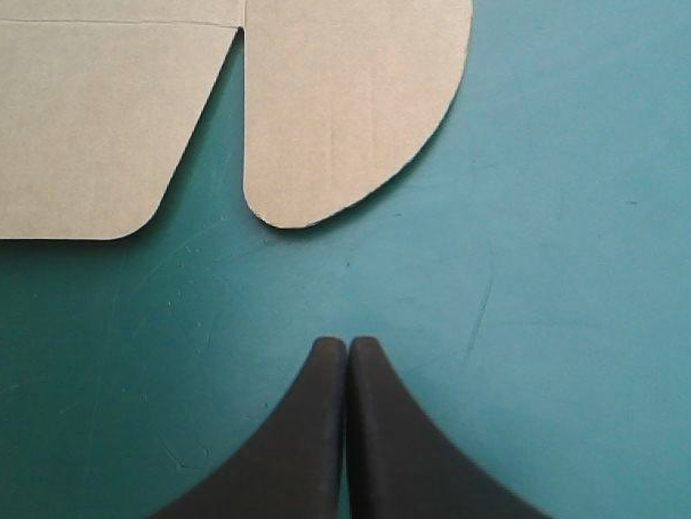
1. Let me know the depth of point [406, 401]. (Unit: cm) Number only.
9.3
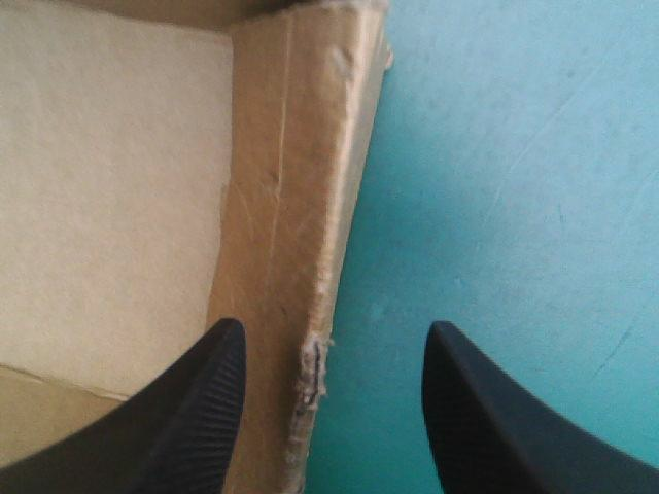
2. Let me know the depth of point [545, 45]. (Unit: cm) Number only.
18.8
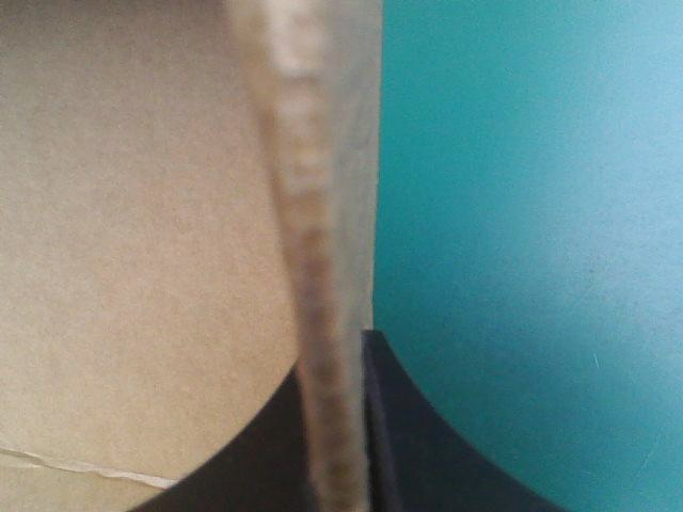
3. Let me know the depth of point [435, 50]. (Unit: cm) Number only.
43.9
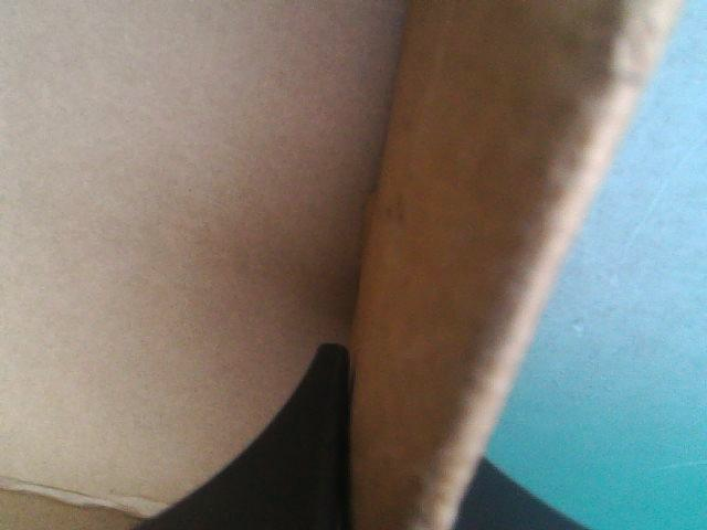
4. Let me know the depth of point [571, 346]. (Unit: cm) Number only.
14.7
